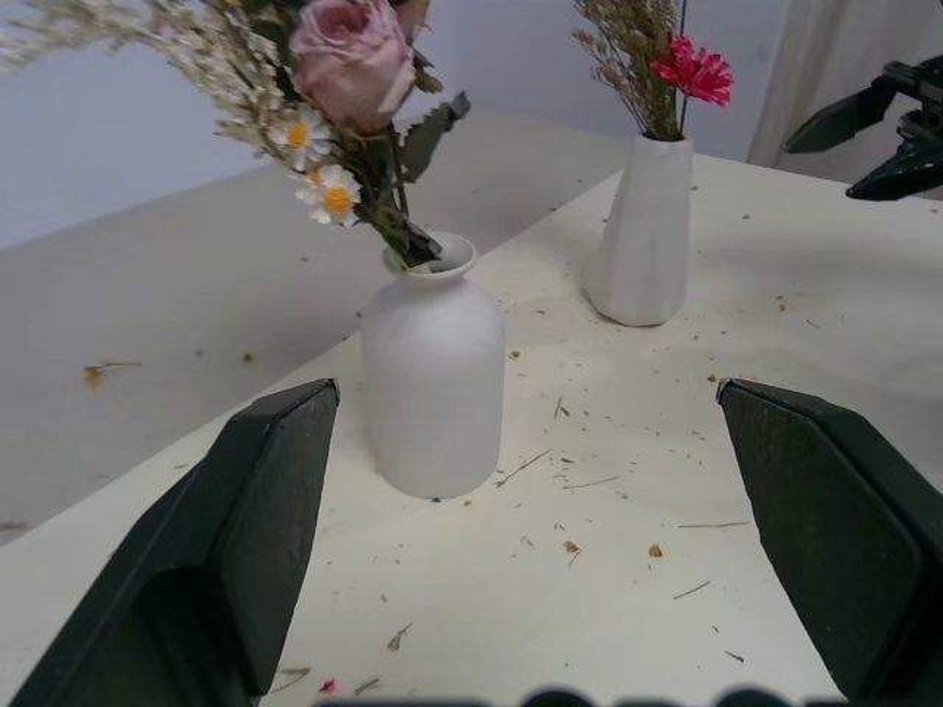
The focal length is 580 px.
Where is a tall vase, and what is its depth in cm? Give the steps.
Location: (433, 327)
Edges: (364, 366), (503, 366)
Span in the image = 503 − 364 = 139 px
Real span ≈ 6.9 cm
Distance = focal length × real span ÷ span in the image = 580 × 6.9 ÷ 139 = 28.8 cm
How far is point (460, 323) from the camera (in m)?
0.272
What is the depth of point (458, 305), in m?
0.272
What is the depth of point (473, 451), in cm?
31.5
